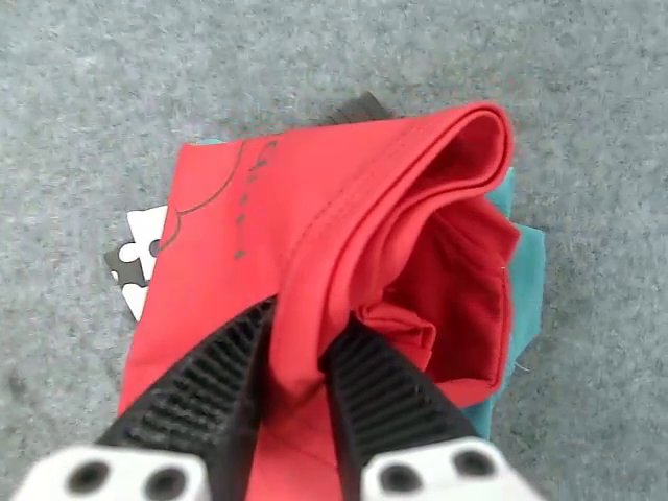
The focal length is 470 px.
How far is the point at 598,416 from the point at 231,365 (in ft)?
0.80

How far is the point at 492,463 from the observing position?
7.8cm

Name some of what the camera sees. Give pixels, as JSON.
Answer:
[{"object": "folded red shirt", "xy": [354, 197]}]

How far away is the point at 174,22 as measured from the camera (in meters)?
0.28

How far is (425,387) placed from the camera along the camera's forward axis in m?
0.10

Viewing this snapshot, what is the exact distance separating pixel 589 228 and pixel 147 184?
25.4 centimetres

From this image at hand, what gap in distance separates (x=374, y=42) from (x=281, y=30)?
0.06 m

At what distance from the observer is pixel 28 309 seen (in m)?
0.28

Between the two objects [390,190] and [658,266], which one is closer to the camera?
[390,190]

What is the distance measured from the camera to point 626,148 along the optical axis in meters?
0.27

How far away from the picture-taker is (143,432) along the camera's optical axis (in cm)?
8.5

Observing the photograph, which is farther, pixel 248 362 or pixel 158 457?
pixel 248 362

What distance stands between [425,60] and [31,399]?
299 mm

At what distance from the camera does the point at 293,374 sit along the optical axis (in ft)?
0.38

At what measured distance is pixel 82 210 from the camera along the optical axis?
0.28 metres

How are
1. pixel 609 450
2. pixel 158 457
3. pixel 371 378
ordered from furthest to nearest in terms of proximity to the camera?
pixel 609 450 → pixel 371 378 → pixel 158 457

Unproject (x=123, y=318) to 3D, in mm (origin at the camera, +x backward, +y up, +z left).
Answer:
(-274, -43, 117)

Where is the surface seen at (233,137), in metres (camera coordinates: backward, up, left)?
(-0.277, 0.063, 0.055)
